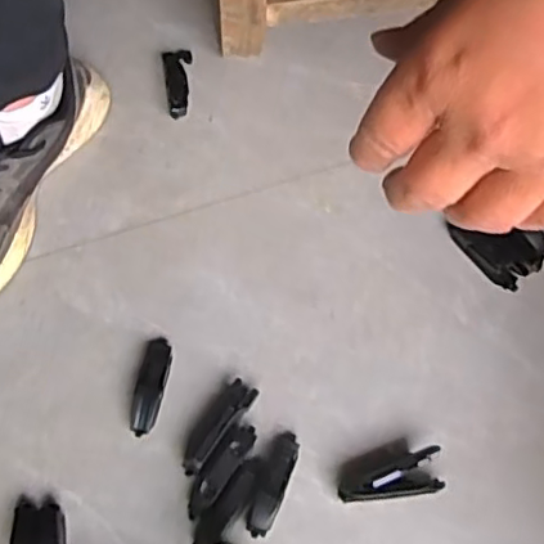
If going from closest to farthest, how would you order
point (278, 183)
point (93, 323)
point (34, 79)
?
1. point (34, 79)
2. point (93, 323)
3. point (278, 183)

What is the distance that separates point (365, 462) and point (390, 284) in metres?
0.16

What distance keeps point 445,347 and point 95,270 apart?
0.32 m

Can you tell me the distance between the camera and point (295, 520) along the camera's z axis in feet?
1.97

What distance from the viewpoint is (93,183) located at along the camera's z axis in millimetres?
709

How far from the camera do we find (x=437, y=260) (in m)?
0.69

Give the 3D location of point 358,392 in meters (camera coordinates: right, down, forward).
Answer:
(0.073, 0.102, 0.646)

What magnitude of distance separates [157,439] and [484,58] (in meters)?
0.47

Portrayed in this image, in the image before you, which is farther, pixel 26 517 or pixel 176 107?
pixel 176 107

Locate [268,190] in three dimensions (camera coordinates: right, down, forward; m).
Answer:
(-0.004, -0.080, 0.718)

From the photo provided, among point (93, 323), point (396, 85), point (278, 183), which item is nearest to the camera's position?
point (396, 85)

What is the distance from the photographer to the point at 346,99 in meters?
0.77

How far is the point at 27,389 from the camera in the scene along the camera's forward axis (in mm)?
623

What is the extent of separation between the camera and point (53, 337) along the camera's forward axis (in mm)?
643

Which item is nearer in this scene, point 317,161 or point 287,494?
point 287,494

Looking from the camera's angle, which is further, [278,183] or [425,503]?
[278,183]

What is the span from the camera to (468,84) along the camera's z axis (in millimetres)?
237

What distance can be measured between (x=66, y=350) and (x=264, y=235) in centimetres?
20.8

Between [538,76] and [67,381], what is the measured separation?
19.78 inches

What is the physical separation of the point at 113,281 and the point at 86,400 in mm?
111

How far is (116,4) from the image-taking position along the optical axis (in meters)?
0.81

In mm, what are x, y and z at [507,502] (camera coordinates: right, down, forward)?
(187, 182, 616)

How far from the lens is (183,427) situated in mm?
621
